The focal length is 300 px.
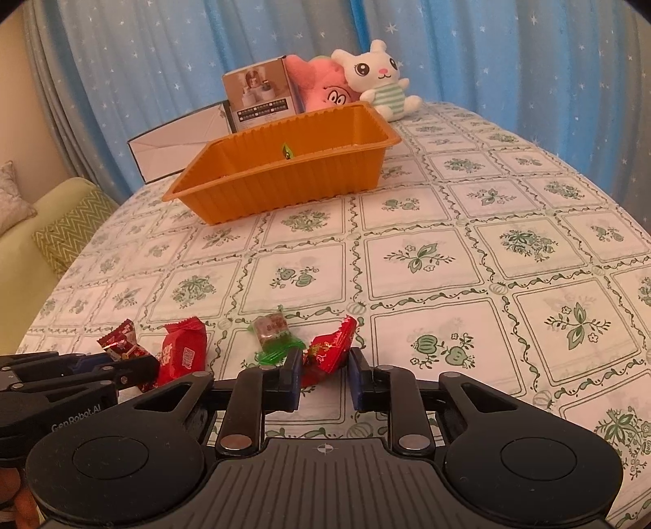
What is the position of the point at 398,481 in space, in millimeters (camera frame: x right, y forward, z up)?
(14, 46, -36)

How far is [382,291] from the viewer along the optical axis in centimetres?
21.3

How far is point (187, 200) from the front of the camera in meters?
0.314

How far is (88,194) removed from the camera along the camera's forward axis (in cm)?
102.6

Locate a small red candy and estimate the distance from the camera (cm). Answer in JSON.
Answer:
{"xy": [330, 348], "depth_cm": 13.5}

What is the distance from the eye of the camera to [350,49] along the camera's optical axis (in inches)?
23.78

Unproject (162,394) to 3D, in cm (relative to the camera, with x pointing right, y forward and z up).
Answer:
(-4.6, 7.4, -3.2)

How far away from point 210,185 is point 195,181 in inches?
3.89

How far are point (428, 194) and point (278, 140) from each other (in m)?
0.267

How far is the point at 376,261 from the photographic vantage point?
239 mm

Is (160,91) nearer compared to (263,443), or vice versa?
(263,443)

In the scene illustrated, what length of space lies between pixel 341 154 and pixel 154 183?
0.544 metres

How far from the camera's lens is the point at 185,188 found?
13.40 inches

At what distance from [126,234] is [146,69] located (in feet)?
2.787

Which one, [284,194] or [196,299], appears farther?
[284,194]

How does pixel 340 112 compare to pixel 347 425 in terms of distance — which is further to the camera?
pixel 340 112

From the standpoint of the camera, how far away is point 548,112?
56.7 centimetres

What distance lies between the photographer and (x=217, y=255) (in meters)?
0.302
